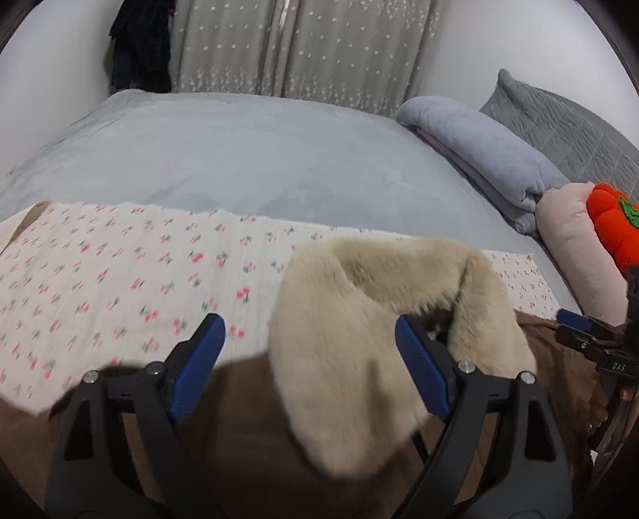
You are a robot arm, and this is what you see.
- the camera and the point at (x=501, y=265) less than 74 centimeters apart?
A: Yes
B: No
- A
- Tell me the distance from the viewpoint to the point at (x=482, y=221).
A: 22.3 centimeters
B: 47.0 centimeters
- B
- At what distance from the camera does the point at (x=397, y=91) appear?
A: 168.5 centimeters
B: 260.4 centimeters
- A
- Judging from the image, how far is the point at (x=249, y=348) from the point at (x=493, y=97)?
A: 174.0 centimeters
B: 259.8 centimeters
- A
